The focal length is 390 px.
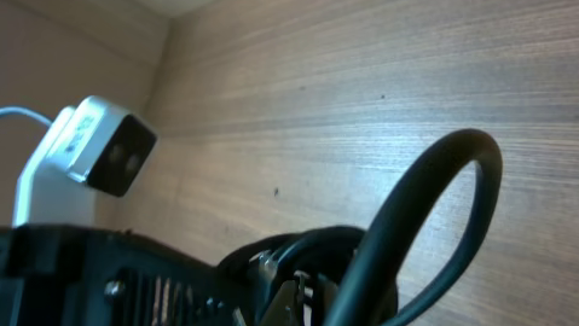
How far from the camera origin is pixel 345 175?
1.330ft

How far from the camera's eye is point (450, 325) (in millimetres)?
292

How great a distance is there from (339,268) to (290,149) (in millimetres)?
312

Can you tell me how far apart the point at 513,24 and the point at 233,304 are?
0.997 feet

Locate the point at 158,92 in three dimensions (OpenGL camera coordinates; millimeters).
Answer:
(-273, 149, -839)

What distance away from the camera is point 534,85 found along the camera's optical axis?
0.937 ft

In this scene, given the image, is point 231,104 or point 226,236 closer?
point 226,236

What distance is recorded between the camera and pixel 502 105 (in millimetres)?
301

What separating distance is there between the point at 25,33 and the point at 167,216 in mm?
428

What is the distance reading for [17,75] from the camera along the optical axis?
2.392ft

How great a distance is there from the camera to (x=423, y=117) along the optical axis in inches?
13.85

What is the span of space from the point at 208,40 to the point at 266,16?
0.567 ft

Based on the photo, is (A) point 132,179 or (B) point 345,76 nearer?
(A) point 132,179

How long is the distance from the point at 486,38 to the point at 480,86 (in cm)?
4.4

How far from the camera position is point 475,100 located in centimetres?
31.8

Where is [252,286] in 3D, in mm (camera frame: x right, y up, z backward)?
(-17, -58, -187)

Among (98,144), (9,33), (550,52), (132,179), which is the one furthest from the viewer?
(9,33)

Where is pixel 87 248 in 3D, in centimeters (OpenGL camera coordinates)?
(-8.7, -3.7, -17.4)

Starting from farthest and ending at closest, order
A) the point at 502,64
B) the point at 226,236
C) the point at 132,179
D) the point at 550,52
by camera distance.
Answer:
the point at 226,236
the point at 502,64
the point at 550,52
the point at 132,179

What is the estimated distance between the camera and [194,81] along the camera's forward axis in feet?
2.39

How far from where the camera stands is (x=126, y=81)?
844mm

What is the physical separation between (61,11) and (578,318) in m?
0.89

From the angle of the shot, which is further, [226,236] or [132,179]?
[226,236]
